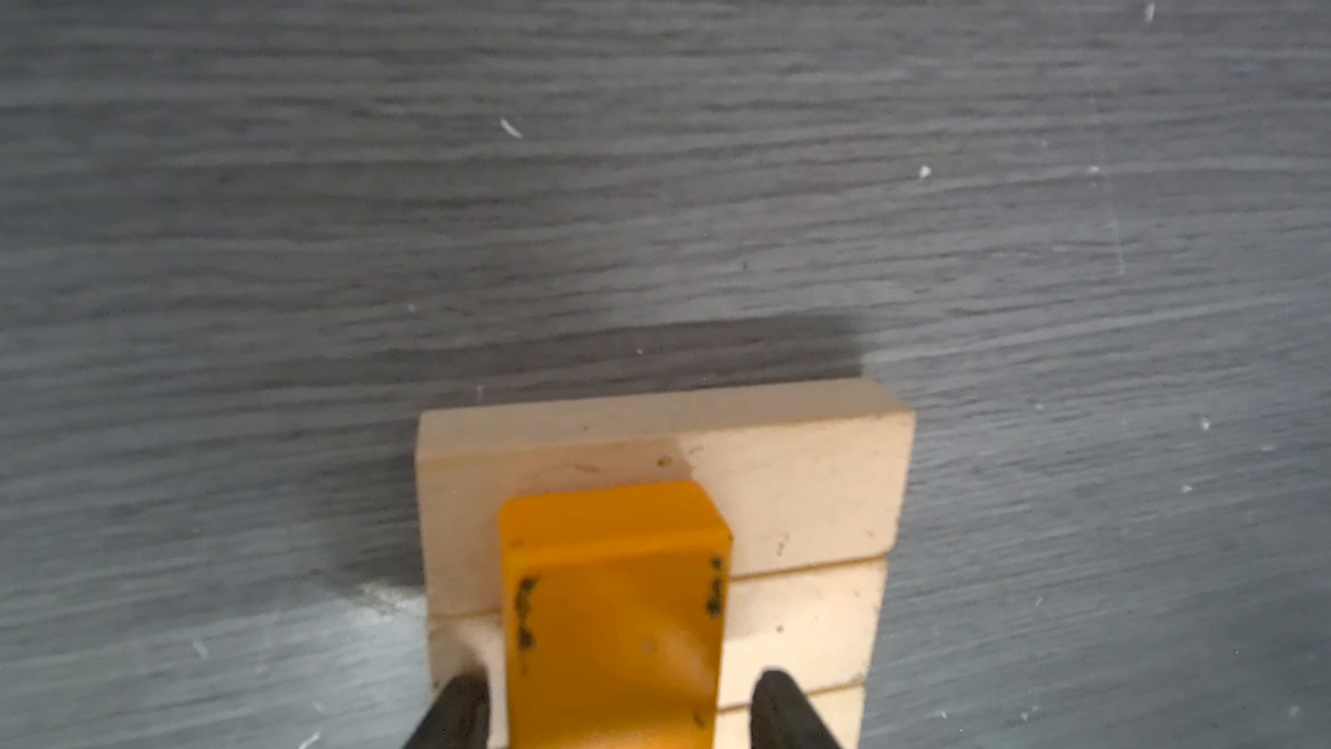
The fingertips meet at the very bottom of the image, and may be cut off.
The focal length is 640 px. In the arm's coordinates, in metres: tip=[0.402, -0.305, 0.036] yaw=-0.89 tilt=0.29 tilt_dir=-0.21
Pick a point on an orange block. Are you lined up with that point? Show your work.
Orange block: pixel (607, 695)
Going straight down, the gripper lands at: (606, 718)
Gap right in the picture ≈ -0.002 m
Gap up in the picture ≈ 0.012 m
Picture right, in the arm's axes = (cos(yaw), sin(yaw)) = (cos(-0.89), sin(-0.89)) = (0.629, -0.777)
Picture up, in the arm's axes = (-sin(yaw), cos(yaw)) = (0.777, 0.629)
Move = gap right · picture right + gap up · picture up = -0.002 · (0.629, -0.777) + 0.012 · (0.777, 0.629) = (0.008, 0.009) m
New position = tip + move = (0.402, -0.305) + (0.008, 0.009) = (0.410, -0.296) m
Length of the move = √(0.008² + 0.009²) = 0.012 m
Lined up (within 0.02 m)? 0.012 < 0.02, so yes
